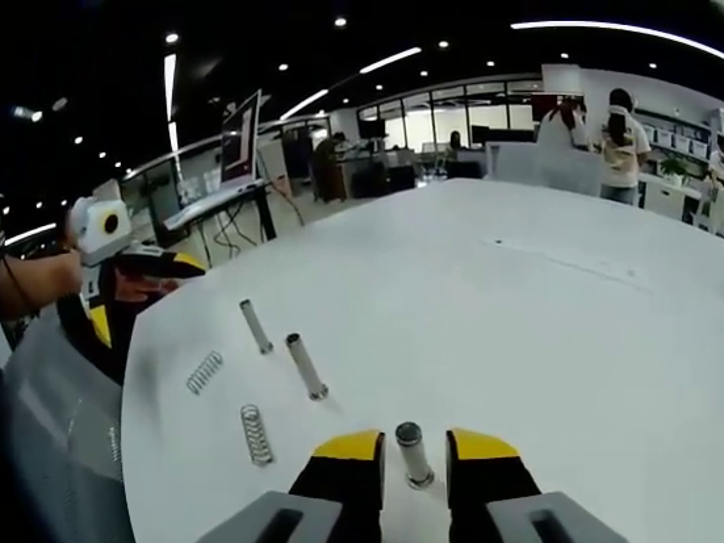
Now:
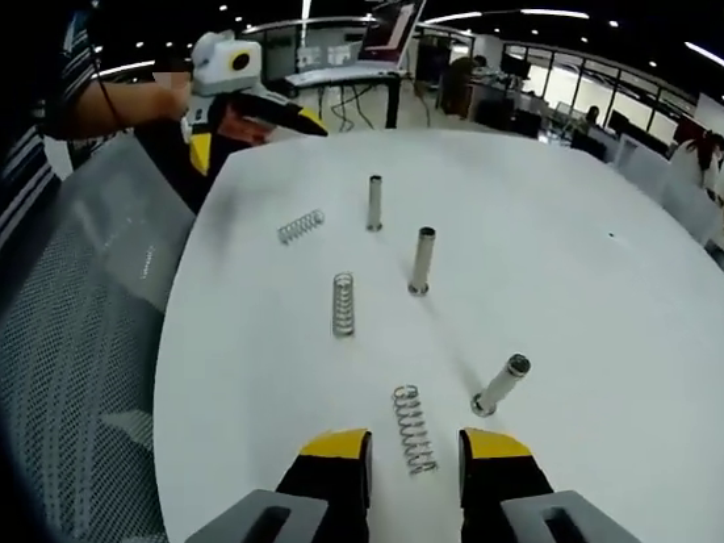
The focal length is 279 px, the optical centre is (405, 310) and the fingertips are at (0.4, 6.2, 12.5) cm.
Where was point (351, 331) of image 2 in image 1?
[270, 458]
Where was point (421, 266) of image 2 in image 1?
[305, 371]
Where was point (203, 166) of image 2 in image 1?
[106, 339]
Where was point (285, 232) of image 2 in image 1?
[193, 382]
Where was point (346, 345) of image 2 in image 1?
[269, 470]
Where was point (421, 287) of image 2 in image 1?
[319, 390]
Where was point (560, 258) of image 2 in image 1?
[452, 293]
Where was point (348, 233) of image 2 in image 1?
[246, 363]
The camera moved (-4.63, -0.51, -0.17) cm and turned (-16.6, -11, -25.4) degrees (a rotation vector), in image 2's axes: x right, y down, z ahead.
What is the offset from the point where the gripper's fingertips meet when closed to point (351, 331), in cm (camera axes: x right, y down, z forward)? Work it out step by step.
Match in image 1: (270, 458)
Lens distortion: too large to triangulate
Estimated depth ~ 19.2 cm
Right of the camera = (x - centre x) * depth / focal length = (351 - 405) * 19.2 / 279 = -3.7 cm
Down from the camera = (y - centre y) * depth / focal length = (331 - 310) * 19.2 / 279 = 1.4 cm
From the fingertips = (right, down, depth) - fingertips = (-3.7, 1.4, 19.2) - (0.4, 6.2, 12.5) = (-4.1, -4.8, 6.7) cm
Between the fingers? no
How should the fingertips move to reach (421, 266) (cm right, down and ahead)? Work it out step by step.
Match in image 1: (305, 371)
Lens distortion: too large to triangulate
Estimated depth ~ 20.1 cm
Right of the camera = (x - centre x) * depth / focal length = (421 - 405) * 20.1 / 279 = 1.2 cm
Down from the camera = (y - centre y) * depth / focal length = (266 - 310) * 20.1 / 279 = -3.2 cm
From the fingertips = (right, down, depth) - fingertips = (1.2, -3.2, 20.1) - (0.4, 6.2, 12.5) = (0.8, -9.4, 7.6) cm
Between the fingers? no
